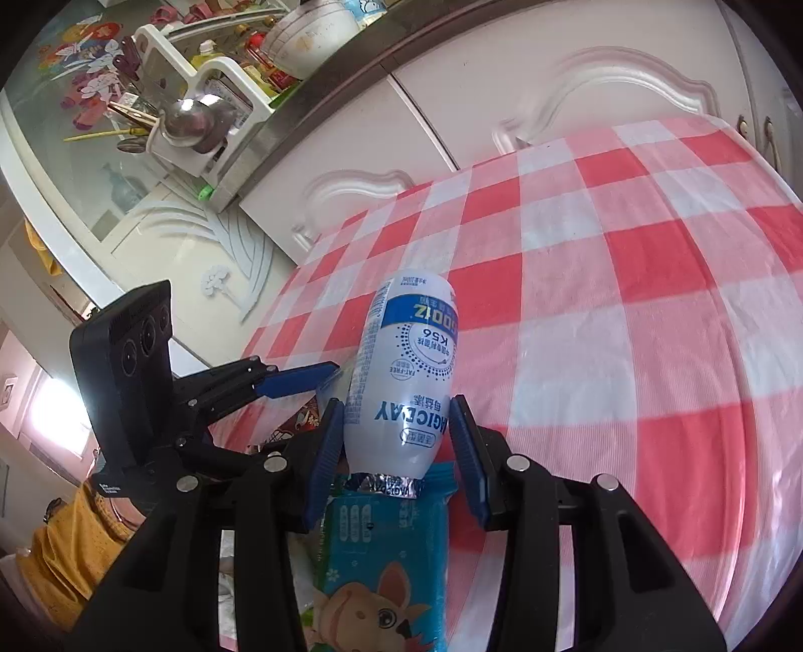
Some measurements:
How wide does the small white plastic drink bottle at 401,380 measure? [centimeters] I'd say 3.8 cm.
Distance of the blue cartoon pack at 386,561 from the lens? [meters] The depth is 0.094 m.
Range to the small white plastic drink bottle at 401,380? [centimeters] Maybe 10.7 cm.
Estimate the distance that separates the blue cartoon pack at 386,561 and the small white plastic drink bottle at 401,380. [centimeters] I get 7.4 cm.
